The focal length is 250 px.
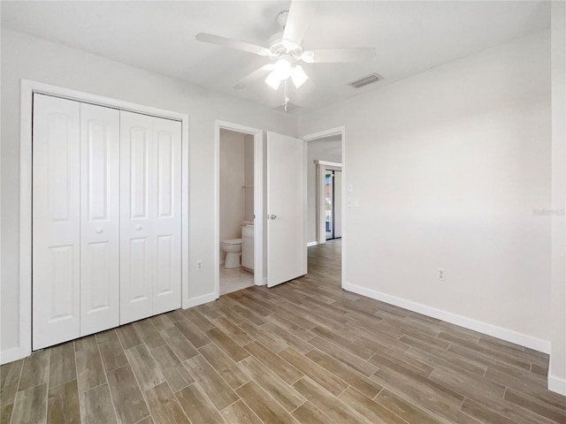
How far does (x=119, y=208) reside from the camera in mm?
2322

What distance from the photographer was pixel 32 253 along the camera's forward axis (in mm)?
1931

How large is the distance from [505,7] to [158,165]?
309cm

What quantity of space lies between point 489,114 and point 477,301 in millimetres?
1692

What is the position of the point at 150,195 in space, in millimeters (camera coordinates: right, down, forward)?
(-1349, -167, 2500)

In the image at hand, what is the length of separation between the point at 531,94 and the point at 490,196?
2.76ft

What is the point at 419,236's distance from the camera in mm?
2621

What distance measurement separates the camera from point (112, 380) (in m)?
1.65

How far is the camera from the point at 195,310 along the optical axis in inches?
106

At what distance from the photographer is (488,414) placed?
1385 millimetres

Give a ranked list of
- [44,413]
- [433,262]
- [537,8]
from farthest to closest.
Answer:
[433,262]
[537,8]
[44,413]

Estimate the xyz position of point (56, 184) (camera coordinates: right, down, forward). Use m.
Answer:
(-1.87, -0.23, 2.02)

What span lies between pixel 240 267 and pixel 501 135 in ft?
12.8

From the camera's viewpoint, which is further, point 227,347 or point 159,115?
point 159,115

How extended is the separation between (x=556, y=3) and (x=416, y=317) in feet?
8.57

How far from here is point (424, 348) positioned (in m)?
1.99

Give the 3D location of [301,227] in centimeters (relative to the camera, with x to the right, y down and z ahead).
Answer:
(28, 24, 380)

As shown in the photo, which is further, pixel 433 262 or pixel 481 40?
pixel 433 262

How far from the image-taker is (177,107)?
2.65 meters

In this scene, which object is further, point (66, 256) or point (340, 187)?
point (340, 187)

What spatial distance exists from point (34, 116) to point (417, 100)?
3477 millimetres

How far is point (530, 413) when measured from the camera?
1390mm

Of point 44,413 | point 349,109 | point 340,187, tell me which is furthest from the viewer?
point 340,187
